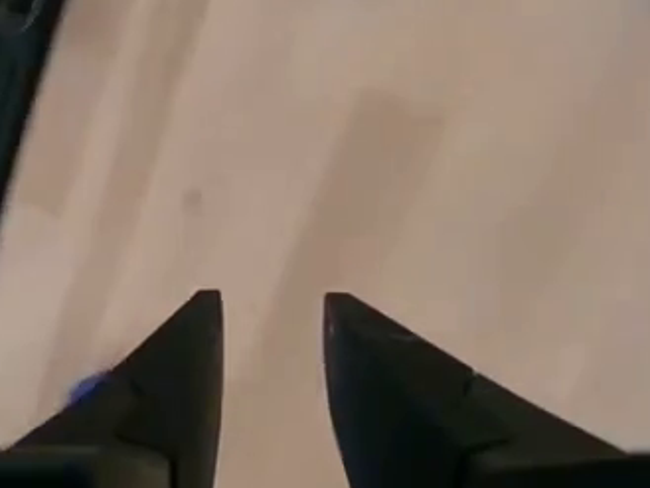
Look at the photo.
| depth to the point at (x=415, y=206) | 31.5 cm. |
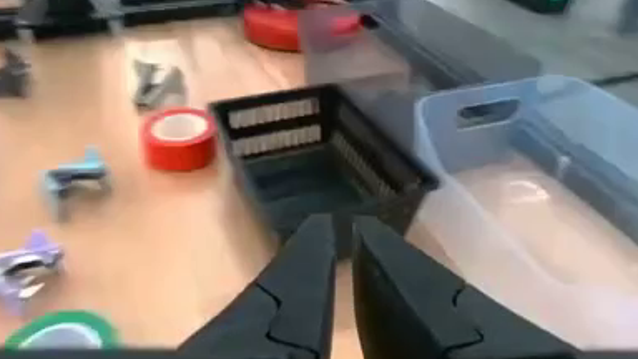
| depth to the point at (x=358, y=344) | 30.5 cm. |
